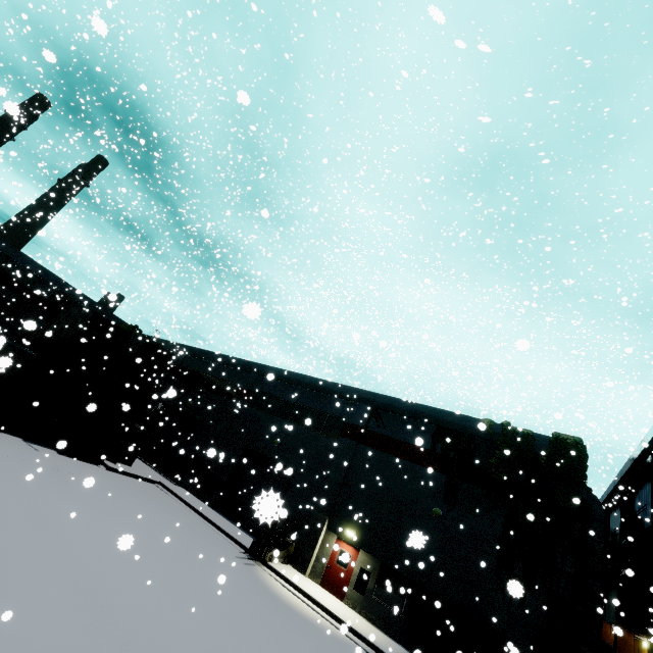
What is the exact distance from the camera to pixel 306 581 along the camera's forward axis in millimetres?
16734

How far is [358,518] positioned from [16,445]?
17.8 meters

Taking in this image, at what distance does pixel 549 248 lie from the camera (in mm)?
8117

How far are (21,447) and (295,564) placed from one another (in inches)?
600

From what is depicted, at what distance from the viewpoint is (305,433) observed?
22.7 metres

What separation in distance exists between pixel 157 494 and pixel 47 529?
1135cm

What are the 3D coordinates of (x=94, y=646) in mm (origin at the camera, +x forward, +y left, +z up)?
(6445, 4582, -6314)

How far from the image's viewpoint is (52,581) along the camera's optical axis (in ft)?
25.3

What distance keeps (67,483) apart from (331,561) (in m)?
13.3

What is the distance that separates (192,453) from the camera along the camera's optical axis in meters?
26.2

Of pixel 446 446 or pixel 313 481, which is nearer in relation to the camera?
pixel 446 446

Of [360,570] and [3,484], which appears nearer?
[3,484]

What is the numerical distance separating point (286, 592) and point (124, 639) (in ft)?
31.2

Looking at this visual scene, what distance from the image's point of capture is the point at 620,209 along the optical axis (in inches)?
465

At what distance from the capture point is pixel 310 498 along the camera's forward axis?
19.9 meters

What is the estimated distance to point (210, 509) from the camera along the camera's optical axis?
71.8ft

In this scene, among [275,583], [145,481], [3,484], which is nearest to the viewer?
[3,484]

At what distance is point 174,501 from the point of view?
2048 centimetres

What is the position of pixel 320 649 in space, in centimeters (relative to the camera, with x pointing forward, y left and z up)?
(1097, 19, -1085)

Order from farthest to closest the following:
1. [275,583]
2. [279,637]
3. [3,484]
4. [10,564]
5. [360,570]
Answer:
[360,570]
[275,583]
[3,484]
[279,637]
[10,564]

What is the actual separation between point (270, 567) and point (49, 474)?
1106cm

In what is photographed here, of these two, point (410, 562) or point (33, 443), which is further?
point (33, 443)

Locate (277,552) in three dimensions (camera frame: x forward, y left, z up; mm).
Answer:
(6828, 1035, -4726)
